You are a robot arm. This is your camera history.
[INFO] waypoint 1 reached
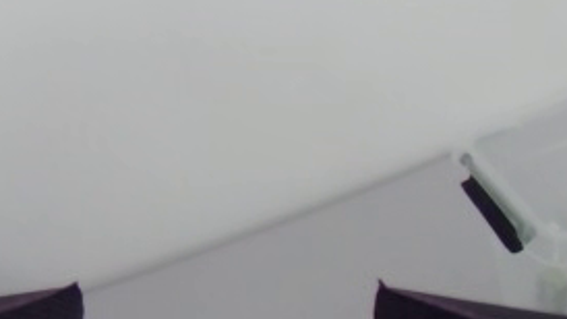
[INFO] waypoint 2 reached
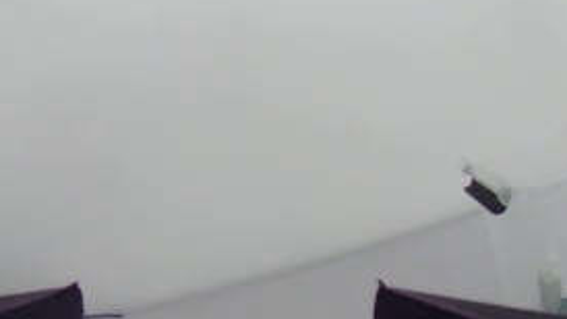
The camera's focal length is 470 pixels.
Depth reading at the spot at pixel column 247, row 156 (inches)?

31.0 inches

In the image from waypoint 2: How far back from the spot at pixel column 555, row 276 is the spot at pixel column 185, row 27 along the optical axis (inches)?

14.8 inches

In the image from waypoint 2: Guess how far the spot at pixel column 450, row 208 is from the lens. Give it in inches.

32.2 inches

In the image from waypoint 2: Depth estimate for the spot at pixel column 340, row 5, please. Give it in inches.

30.2 inches

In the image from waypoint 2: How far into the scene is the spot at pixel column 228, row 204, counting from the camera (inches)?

31.2 inches

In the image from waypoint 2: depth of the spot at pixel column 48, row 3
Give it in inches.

28.9 inches

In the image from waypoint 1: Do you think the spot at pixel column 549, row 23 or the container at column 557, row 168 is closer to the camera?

The container at column 557, row 168

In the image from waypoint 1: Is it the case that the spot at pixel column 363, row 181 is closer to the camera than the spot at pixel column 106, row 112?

No

